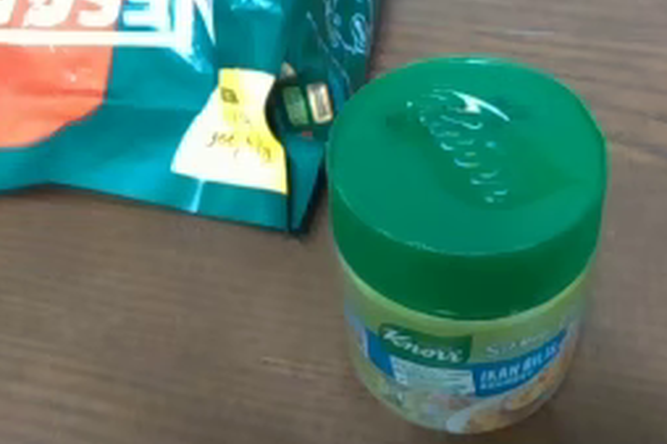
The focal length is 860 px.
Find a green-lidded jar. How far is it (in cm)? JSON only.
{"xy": [466, 145], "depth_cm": 19.9}
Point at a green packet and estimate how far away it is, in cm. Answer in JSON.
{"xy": [85, 17], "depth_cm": 29.1}
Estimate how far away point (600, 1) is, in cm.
37.8
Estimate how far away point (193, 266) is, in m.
0.28
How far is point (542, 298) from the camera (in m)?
0.19
